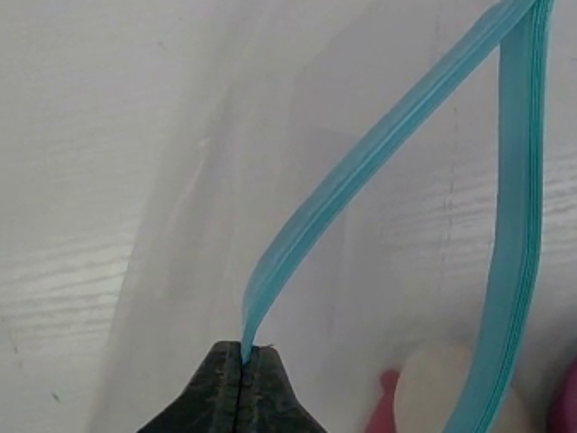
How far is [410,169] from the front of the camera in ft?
0.974

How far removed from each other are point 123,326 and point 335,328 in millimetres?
96

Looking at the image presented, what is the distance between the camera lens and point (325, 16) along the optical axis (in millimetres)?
303

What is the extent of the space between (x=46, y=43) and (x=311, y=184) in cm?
13.7

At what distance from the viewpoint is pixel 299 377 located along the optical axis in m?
0.293

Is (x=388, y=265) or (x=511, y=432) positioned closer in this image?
(x=511, y=432)

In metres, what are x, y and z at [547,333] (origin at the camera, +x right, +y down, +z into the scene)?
(0.113, 0.051, 0.289)

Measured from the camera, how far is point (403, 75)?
0.300 m

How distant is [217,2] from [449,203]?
0.136 meters

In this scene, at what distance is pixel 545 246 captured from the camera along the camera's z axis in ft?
0.958

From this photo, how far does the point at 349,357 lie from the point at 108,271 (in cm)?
11.5

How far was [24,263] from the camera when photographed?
0.994 ft

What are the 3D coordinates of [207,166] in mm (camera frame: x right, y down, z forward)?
(-36, -22, 302)

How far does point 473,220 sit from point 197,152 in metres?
0.126

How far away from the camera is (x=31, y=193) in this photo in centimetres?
30.5

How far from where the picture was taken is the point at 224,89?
30.4 cm

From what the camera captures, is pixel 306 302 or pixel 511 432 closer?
pixel 511 432

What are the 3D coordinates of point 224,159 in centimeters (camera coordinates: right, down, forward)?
(-2.9, -2.5, 30.2)

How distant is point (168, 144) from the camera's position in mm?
303

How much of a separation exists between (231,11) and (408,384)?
7.08 inches
